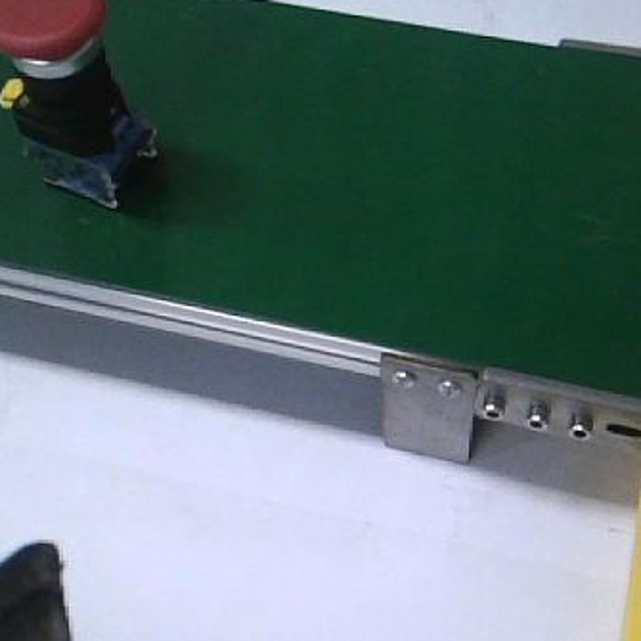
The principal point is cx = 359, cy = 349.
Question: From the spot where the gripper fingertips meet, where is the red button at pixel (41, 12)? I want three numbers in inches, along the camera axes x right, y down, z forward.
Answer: (-3.9, -5.3, 6.8)

